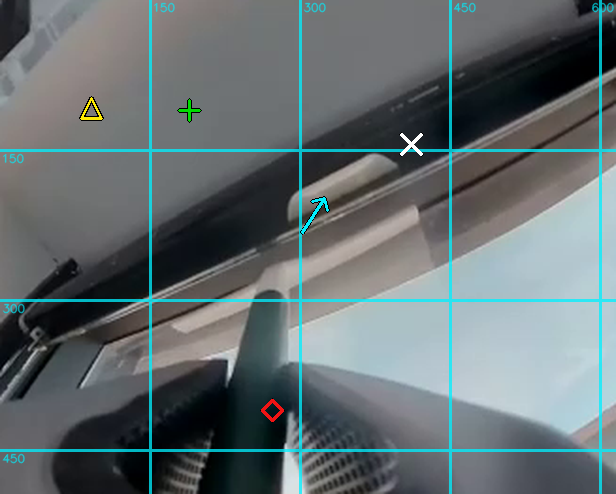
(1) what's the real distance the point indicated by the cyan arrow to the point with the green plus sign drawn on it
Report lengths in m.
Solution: 0.208
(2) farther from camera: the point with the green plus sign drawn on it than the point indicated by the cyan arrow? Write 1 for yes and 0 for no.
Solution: 1
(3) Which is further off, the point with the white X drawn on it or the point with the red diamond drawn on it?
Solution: point with the white X drawn on it
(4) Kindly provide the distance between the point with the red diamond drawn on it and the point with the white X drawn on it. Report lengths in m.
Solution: 0.166
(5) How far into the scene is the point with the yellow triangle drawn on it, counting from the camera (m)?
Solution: 0.257
